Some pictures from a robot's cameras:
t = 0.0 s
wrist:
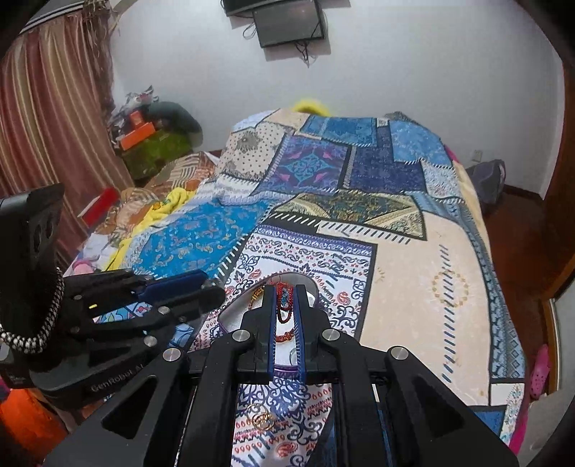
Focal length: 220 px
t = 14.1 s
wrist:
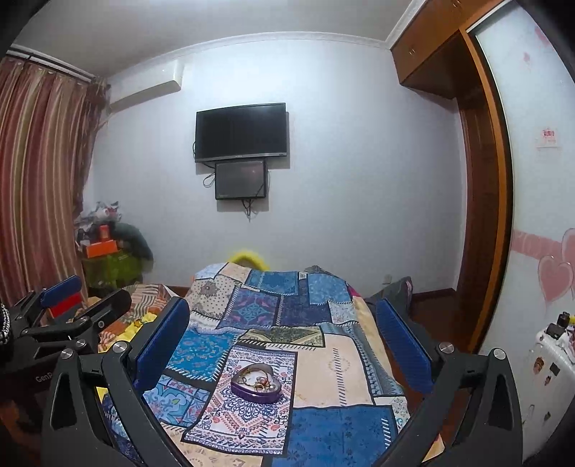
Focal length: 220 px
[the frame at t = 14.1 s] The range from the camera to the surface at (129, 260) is 160.9cm.
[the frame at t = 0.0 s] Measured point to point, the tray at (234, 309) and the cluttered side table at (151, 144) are 161.4cm apart.
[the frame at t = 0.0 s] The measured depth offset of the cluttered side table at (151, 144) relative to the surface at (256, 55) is 24.1cm.
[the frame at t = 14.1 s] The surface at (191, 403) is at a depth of 32.7cm.
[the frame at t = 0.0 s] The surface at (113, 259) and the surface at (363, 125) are 90.3cm apart.
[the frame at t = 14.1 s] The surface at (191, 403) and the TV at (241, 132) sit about 167.1cm from each other.
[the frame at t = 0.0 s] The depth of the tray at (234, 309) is 20.3cm.
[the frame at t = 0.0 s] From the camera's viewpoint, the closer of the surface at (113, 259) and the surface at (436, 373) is the surface at (436, 373).
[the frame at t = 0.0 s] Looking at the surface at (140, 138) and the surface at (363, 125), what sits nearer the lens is the surface at (363, 125).
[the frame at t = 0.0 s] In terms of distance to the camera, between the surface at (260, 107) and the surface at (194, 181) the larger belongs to the surface at (260, 107).
